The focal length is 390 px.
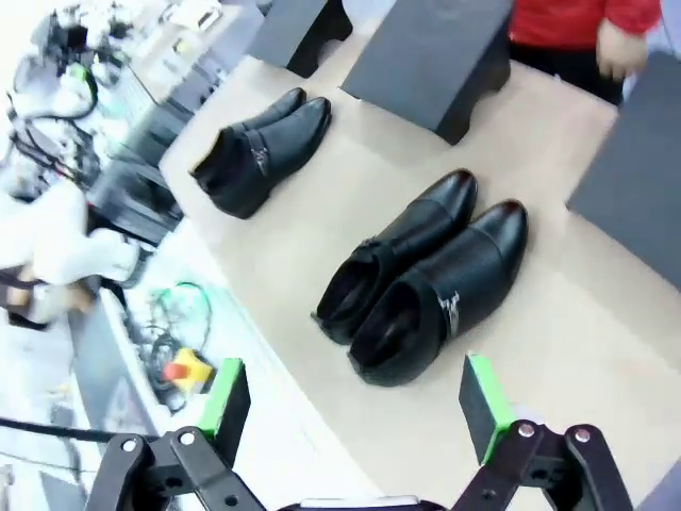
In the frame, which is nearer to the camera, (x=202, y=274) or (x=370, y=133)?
(x=370, y=133)

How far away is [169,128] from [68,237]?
44.67 inches

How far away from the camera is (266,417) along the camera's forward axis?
2.265ft

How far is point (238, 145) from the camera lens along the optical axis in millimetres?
617

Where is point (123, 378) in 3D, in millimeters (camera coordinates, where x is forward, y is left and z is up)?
(885, 592, -308)

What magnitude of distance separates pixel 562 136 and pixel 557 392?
325 millimetres

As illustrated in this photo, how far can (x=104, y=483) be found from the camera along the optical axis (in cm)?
7.9

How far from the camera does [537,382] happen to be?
0.371 m

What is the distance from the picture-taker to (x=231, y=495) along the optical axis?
84 mm

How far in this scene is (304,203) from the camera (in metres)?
0.625

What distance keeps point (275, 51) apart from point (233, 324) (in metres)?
0.591

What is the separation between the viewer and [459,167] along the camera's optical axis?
0.506 metres

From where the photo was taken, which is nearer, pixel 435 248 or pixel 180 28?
pixel 435 248

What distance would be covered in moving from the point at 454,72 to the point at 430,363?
37.2 centimetres

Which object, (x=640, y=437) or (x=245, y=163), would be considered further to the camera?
(x=245, y=163)

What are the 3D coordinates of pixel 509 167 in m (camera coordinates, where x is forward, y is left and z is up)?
(0.469, -0.216, 0.126)

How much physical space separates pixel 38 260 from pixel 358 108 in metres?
0.710

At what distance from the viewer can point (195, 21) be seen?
1.574m

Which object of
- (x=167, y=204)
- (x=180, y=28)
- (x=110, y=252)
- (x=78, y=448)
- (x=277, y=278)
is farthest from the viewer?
(x=167, y=204)

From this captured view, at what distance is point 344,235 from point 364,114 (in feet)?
0.740

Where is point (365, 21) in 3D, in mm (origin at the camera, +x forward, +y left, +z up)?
(721, -43, 519)

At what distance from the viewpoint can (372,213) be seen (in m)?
0.553

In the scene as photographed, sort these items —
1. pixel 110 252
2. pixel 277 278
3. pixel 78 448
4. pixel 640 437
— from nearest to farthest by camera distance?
pixel 640 437 → pixel 277 278 → pixel 110 252 → pixel 78 448
